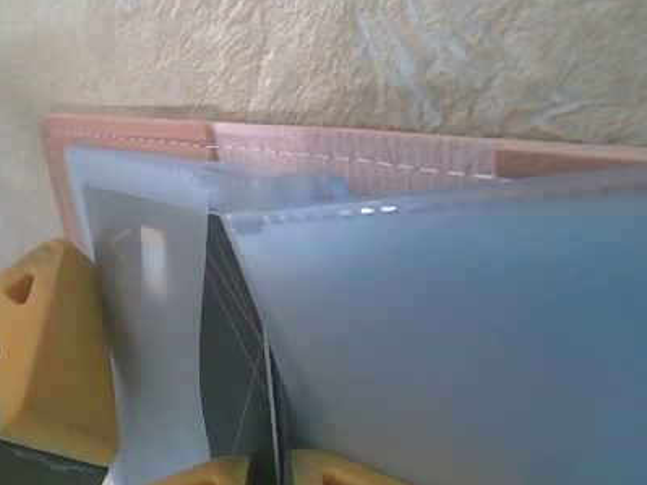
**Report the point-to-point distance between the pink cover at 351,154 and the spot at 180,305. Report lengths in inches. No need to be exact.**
2

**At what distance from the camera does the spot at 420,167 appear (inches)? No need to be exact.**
3

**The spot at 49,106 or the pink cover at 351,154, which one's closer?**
pink cover at 351,154

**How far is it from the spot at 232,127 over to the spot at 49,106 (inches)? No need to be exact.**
2

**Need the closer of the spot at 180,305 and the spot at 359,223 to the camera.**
spot at 359,223

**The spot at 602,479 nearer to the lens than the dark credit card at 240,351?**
yes

